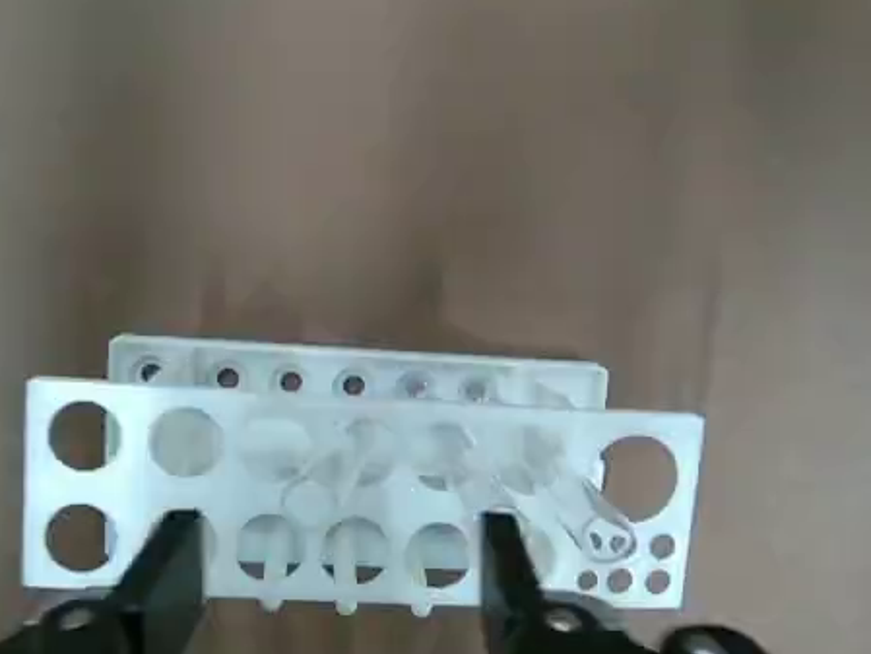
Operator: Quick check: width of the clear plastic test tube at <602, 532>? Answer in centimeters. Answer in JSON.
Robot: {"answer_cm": 1.6}
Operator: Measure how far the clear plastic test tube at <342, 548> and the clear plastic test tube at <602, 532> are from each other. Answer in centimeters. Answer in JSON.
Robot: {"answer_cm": 8.8}
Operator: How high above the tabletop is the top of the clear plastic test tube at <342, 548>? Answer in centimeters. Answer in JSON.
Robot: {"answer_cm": 9.9}
